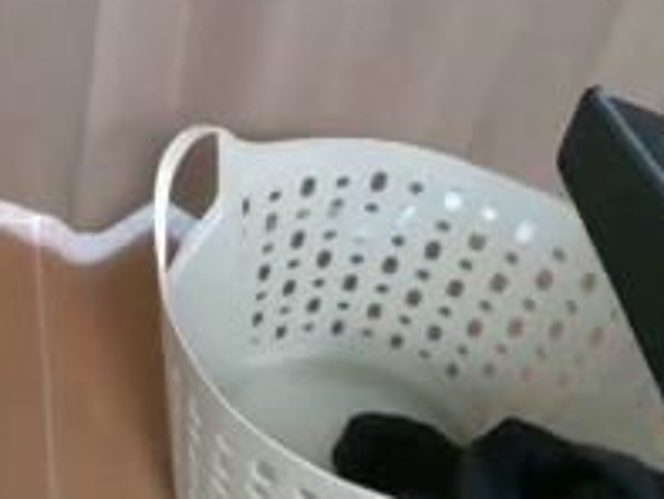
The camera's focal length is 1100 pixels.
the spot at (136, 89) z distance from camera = 116.5 centimeters.
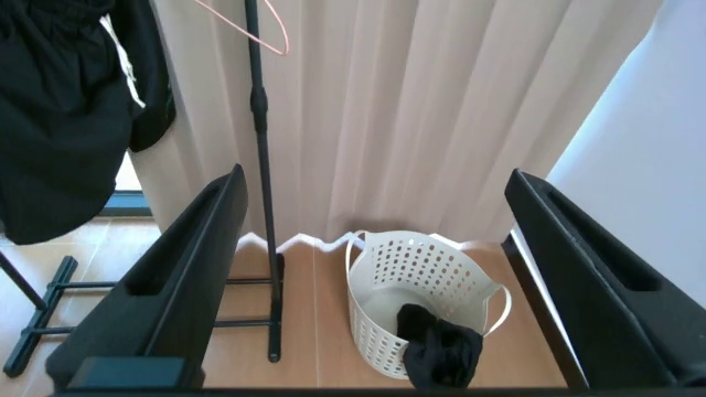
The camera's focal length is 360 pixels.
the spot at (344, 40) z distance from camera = 86.9 centimeters.
